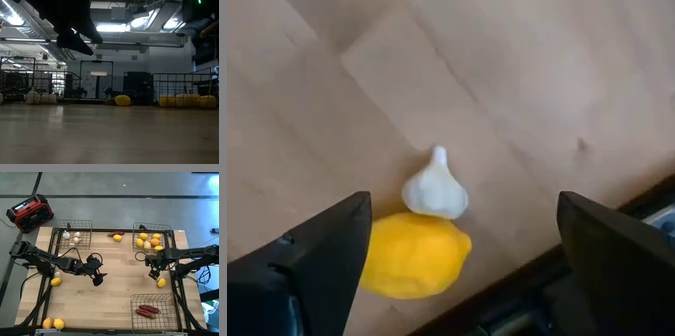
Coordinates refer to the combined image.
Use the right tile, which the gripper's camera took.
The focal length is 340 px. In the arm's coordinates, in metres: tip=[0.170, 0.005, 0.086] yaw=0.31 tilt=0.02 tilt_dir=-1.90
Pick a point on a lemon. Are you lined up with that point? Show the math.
Lemon: pixel (415, 252)
Going straight down, the gripper lands at: (458, 125)
Error right in the image ≈ -0.023 m
Error up in the image ≈ -0.059 m
Image right, in the arm's axes = (cos(yaw), sin(yaw)) = (cos(0.31), sin(0.31)) = (0.952, 0.305)
Image up, in the arm's axes = (-sin(yaw), cos(yaw)) = (-0.305, 0.952)
Move = error right · image right + error up · image up = -0.023 · (0.952, 0.305) + (-0.059) · (-0.305, 0.952) = (-0.004, -0.063) m
New position = tip + move = (0.170, 0.005) + (-0.004, -0.063) = (0.166, -0.058) m
Length of the move = √((-0.004)² + (-0.063)²) = 0.063 m
Lined up (within 0.02 m)? 0.063 ≥ 0.02, so no
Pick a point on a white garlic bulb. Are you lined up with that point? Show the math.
White garlic bulb: pixel (437, 192)
Going straight down, the gripper lands at: (458, 125)
Error right in the image ≈ -0.011 m
Error up in the image ≈ -0.030 m
Image right, in the arm's axes = (cos(yaw), sin(yaw)) = (cos(0.31), sin(0.31)) = (0.952, 0.305)
Image up, in the arm's axes = (-sin(yaw), cos(yaw)) = (-0.305, 0.952)
Move = error right · image right + error up · image up = -0.011 · (0.952, 0.305) + (-0.030) · (-0.305, 0.952) = (-0.001, -0.032) m
New position = tip + move = (0.170, 0.005) + (-0.001, -0.032) = (0.169, -0.027) m
Length of the move = √((-0.001)² + (-0.032)²) = 0.032 m
Lined up (within 0.02 m)? 0.032 ≥ 0.02, so no
